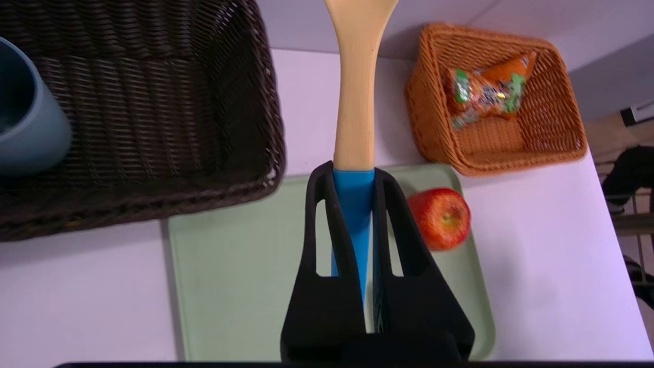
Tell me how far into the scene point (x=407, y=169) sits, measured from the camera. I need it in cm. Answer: 44.7 centimetres
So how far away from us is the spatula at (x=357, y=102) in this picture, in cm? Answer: 10.7 centimetres
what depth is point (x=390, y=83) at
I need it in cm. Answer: 47.7 centimetres
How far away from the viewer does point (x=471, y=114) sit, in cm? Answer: 43.7 centimetres
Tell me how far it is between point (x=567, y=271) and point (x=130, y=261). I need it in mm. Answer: 643 millimetres
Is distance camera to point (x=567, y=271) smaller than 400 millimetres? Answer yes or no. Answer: no
